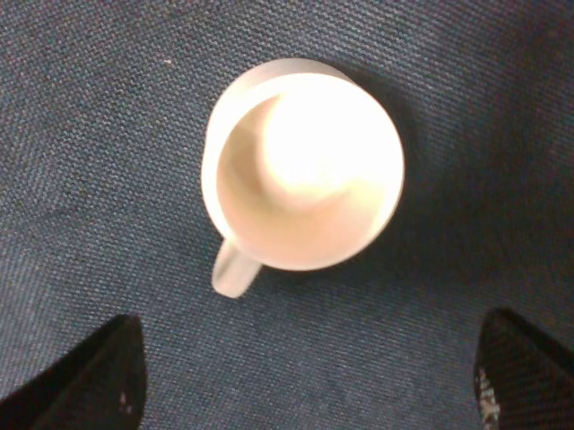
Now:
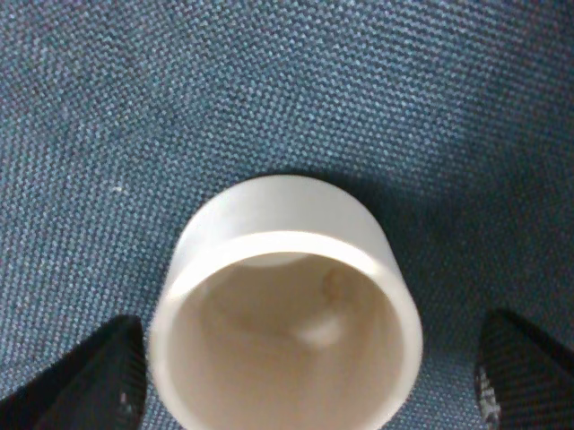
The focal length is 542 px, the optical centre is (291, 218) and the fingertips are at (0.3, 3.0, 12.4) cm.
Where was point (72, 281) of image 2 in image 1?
[118, 141]
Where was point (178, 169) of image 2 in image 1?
[217, 50]
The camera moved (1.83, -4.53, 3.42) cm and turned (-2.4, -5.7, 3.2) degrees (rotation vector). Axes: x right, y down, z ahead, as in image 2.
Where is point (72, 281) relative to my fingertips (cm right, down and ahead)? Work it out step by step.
Match in image 1: (118, 141)
Lens distortion: small
Without the rotation = (118, 141) rotated by (2.4, 5.7, -3.2) degrees = (170, 128)
Shift in y = 128 − 281 = -153 px
Pixels from centre = 128 − 218 = -90 px
Depth = (focal length × move down − pixels from centre × move ahead) ÷ shift = (542 × (-4.53) − (-90) × 3.42) ÷ (-153) = (-2455.26 − (-307.8)) ÷ (-153) = -2147.46 ÷ (-153) = 14.0 cm
Right of the camera = (x − centre x) × depth ÷ focal length = (72 − 291) × 14.0 ÷ 542 = -5.7 cm
Down from the camera = (y − centre y) × depth ÷ focal length = (281 − 218) × 14.0 ÷ 542 = 1.6 cm
Offset = (right, down, depth) − fingertips = (-5.7, 1.6, 14.0) − (0.3, 3.0, 12.4) = (-6.0, -1.4, 1.6) cm
Would the fingertips close on that exact spot? no
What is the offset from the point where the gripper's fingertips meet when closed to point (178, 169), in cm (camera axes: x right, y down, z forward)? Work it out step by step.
Match in image 1: (217, 50)
Lens distortion: small
Without the rotation = (217, 50) rotated by (2.4, 5.7, -3.2) degrees = (261, 29)
Shift in y = 29 − 169 = -140 px
Pixels from centre = 29 − 218 = -189 px
Depth = (focal length × move down − pixels from centre × move ahead) ÷ shift = (542 × (-4.53) − (-189) × 3.42) ÷ (-140) = (-2455.26 − (-646.38)) ÷ (-140) = -1808.88 ÷ (-140) = 12.9 cm
Right of the camera = (x − centre x) × depth ÷ focal length = (178 − 291) × 12.9 ÷ 542 = -2.7 cm
Down from the camera = (y − centre y) × depth ÷ focal length = (169 − 218) × 12.9 ÷ 542 = -1.2 cm
Offset = (right, down, depth) − fingertips = (-2.7, -1.2, 12.9) − (0.3, 3.0, 12.4) = (-3.0, -4.2, 0.5) cm
Would the fingertips close on that exact spot? no
